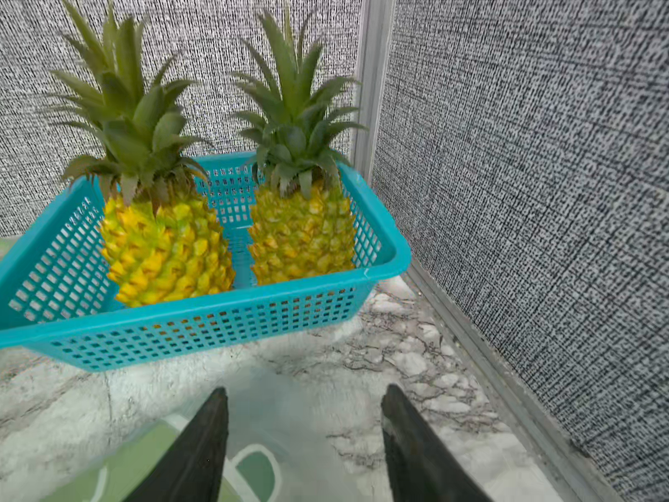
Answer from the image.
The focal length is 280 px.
farther from camera: the point at (x=58, y=42) than the point at (x=253, y=480)? True or false? true
The basket at (x=197, y=334) — depth? 24.9 cm
Need to know the nearer one: the point at (x=100, y=22) or the point at (x=631, y=325). the point at (x=631, y=325)
Is the pineapple at (x=167, y=256) at less than 14 cm from the camera? True or false? false
I need to know if the point at (x=311, y=167) is closer than 50 cm to the camera. True or false? true
Answer this for the image: the point at (x=450, y=339) closer to the camera than the point at (x=202, y=437)? True or false? false
Checking: how far is the basket at (x=197, y=334) from the point at (x=253, y=480)? 11.8 cm
